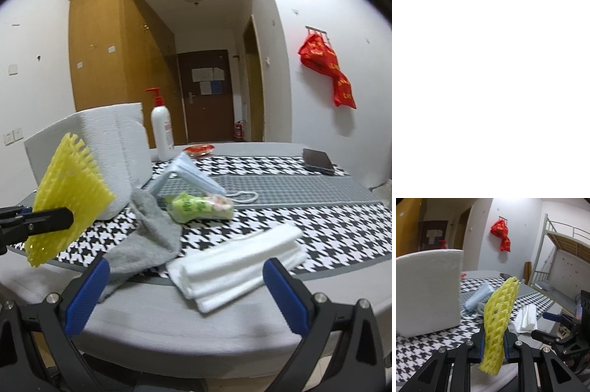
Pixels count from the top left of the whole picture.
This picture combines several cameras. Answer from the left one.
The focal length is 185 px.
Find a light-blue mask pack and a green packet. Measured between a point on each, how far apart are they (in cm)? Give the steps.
Light-blue mask pack: pixel (185, 175), depth: about 23.1 cm
Green packet: pixel (201, 206), depth: about 21.4 cm
Difference across the image: about 4.3 cm
Depth difference = 23.1 - 21.4 = 1.7 cm
Total distance = sqrt(difference across the image^2 + depth difference^2) = sqrt(4.3^2 + 1.7^2) = 4.6 cm
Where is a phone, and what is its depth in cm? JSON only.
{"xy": [318, 158], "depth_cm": 36.7}
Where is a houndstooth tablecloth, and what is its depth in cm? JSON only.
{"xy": [336, 217], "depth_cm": 19.8}
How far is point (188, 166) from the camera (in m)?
0.239
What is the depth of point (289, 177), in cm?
31.7
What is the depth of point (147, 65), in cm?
159.2
